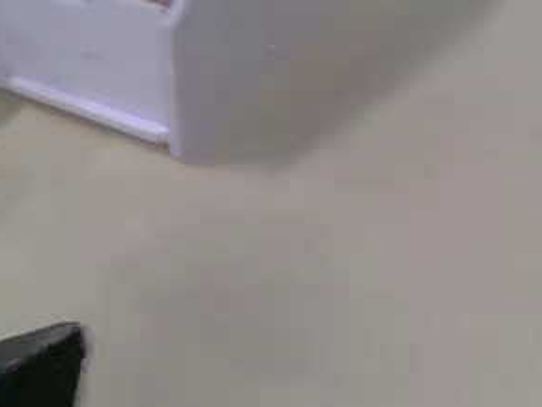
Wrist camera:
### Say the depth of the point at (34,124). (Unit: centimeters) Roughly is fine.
Close to 35 cm.

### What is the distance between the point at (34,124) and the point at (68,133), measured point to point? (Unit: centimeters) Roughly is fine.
Roughly 2 cm.

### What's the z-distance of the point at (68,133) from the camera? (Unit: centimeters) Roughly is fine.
Maybe 35 cm.

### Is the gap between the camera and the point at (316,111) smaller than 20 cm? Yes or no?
no

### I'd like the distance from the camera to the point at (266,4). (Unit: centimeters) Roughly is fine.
35 cm.

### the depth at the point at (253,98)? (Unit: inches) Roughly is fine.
Around 15 in.

